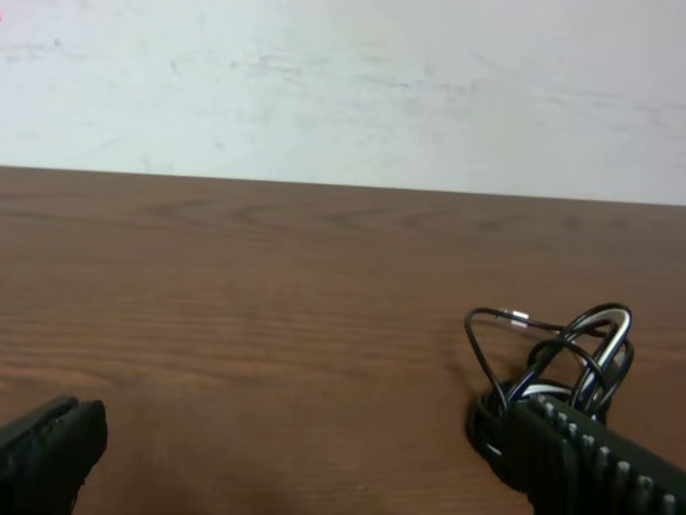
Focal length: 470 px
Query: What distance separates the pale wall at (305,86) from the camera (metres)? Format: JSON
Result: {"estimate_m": 0.561}
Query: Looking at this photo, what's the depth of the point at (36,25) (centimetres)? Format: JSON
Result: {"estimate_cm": 46.3}
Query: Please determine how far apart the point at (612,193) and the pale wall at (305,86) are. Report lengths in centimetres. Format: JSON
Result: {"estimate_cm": 52.4}
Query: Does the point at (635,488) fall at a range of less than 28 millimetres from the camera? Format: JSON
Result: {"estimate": false}
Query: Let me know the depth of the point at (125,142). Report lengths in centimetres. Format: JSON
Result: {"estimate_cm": 54.5}
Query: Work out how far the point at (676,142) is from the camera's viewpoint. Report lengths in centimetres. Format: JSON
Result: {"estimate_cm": 74.0}
